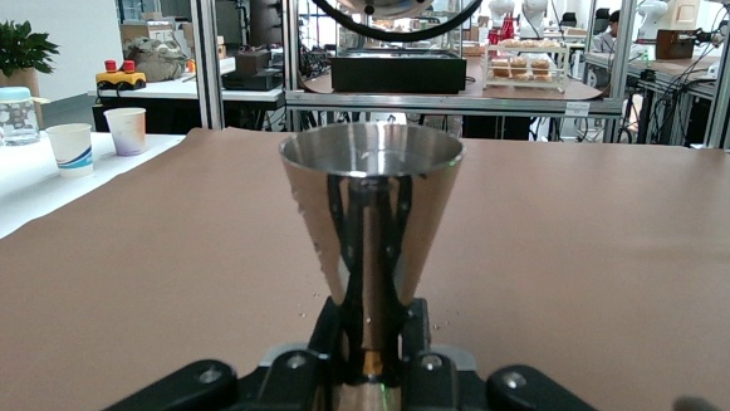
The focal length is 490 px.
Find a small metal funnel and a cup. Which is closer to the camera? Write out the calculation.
Small metal funnel: at (370, 184), depth ≈ 10.2 cm
Cup: at (70, 141), depth ≈ 85.3 cm
Compare the depths: 10.2 < 85.3
Closer to the camera: small metal funnel
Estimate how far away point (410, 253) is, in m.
0.114
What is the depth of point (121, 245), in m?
0.593
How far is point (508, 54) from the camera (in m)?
1.955
